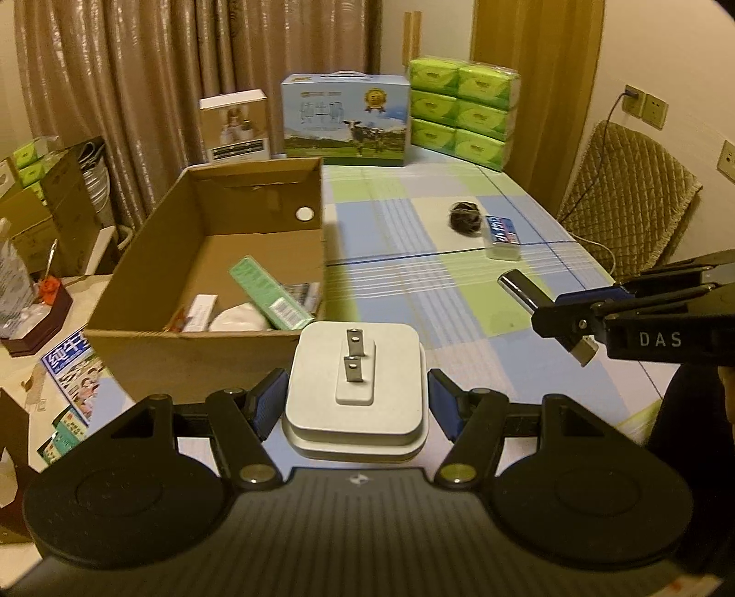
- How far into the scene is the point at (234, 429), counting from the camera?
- Somewhere near 7.6 centimeters.
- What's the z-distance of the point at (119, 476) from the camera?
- Close to 4.9 centimeters.
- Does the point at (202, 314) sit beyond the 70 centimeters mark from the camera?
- No
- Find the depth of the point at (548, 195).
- Around 109.0 centimeters.
